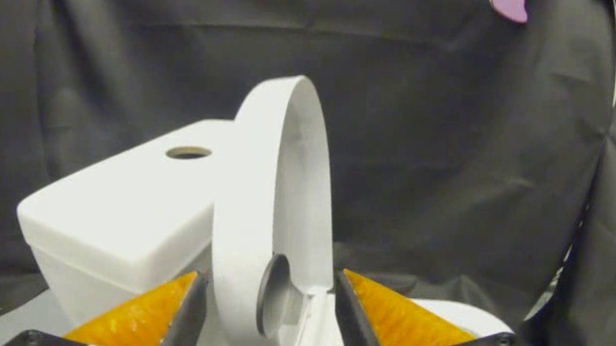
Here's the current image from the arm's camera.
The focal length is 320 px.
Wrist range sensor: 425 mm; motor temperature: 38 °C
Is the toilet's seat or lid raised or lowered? Raised
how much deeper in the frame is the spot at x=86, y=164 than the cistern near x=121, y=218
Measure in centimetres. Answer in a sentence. The spot at x=86, y=164 is more remote from the camera than the cistern near x=121, y=218 by 80.3 cm.
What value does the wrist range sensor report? The wrist range sensor reports 425 mm.
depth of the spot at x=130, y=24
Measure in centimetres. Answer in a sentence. Measured from the camera, the spot at x=130, y=24 is 78.8 cm away.
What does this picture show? A white toilet with a tank stands in front of a dark cloth backdrop, with a gripper's orange and black fingers in the foreground.
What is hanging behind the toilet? A dark, creased cloth is hanging behind it.
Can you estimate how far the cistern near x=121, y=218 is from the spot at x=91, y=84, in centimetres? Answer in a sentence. The distance from the spot at x=91, y=84 to the cistern near x=121, y=218 is 98.8 cm.
